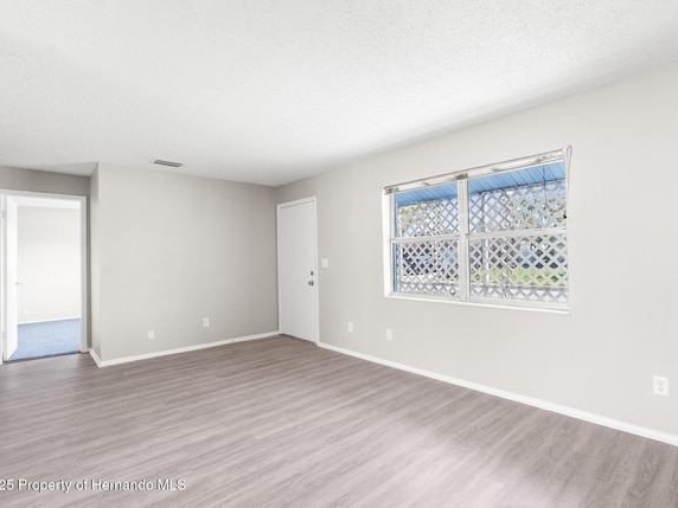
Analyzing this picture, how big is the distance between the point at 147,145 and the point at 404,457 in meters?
3.52

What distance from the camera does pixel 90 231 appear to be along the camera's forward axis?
467 centimetres

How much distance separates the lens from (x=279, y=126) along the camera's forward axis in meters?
3.06

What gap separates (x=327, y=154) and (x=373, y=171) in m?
0.55

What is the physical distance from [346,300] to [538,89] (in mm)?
2895

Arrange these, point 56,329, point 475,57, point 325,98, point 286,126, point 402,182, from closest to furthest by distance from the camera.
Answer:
1. point 475,57
2. point 325,98
3. point 286,126
4. point 402,182
5. point 56,329

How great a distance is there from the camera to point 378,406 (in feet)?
9.18

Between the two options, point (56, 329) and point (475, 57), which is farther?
point (56, 329)

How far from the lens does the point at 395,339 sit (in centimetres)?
377

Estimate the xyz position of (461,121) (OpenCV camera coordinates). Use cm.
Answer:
(104, -112, 296)

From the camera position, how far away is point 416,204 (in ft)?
12.2

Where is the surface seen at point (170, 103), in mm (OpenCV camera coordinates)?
(-1229, -1098, 2616)

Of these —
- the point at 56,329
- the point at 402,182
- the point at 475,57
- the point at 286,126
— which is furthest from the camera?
the point at 56,329

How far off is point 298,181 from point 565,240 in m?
3.56

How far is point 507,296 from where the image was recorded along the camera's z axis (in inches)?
117

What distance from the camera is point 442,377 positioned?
3.32 metres

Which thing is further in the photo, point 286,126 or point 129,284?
point 129,284

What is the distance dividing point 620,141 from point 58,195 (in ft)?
19.4

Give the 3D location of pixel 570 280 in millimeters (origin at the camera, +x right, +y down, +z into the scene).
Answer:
(1690, 190, 2528)

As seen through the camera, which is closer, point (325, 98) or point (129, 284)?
point (325, 98)

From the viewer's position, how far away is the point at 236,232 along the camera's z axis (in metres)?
5.20

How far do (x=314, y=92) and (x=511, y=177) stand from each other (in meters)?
1.77

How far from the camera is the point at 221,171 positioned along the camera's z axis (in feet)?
15.1
